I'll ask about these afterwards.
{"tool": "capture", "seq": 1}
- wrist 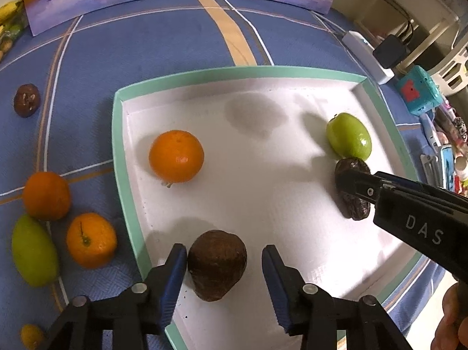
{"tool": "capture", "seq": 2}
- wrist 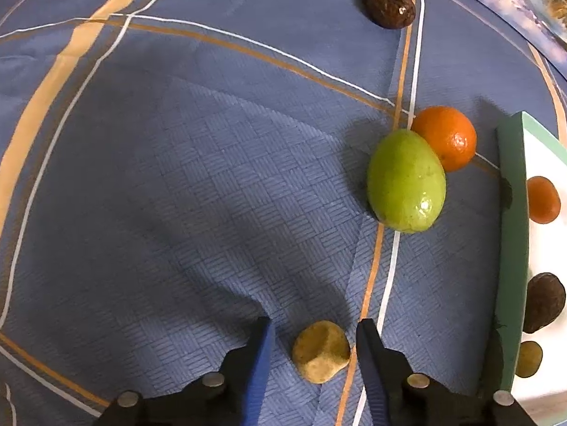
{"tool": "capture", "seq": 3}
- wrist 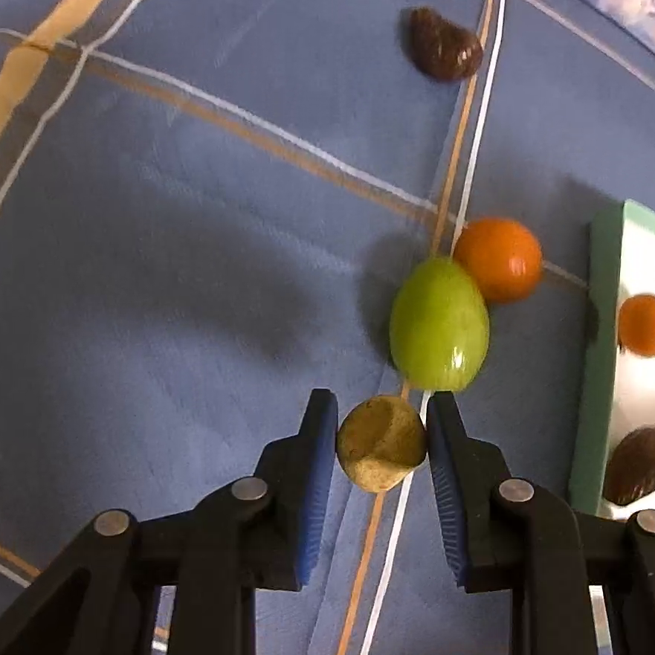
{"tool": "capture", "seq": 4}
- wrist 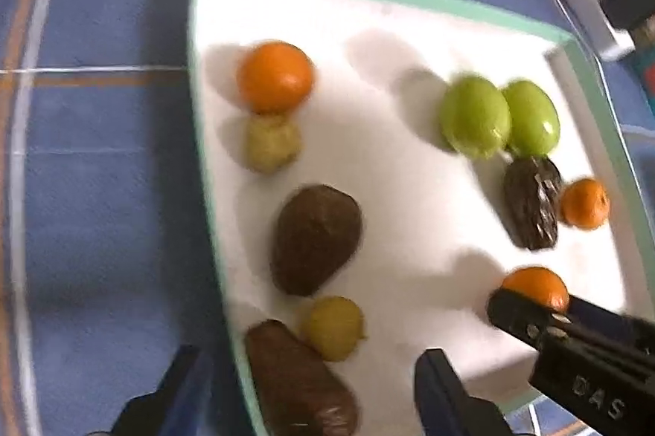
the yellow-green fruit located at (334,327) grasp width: 1 in.
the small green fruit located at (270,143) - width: 1 in.
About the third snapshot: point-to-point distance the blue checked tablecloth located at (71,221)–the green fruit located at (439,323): 6 in.
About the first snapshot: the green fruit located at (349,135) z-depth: 6 in.
